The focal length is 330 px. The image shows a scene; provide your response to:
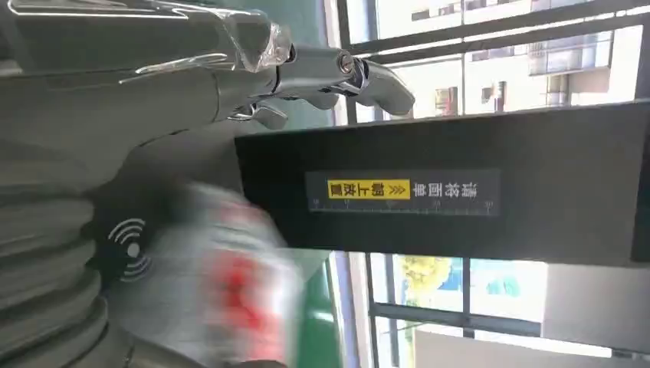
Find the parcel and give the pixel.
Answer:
(230, 291)

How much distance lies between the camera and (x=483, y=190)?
0.330 meters
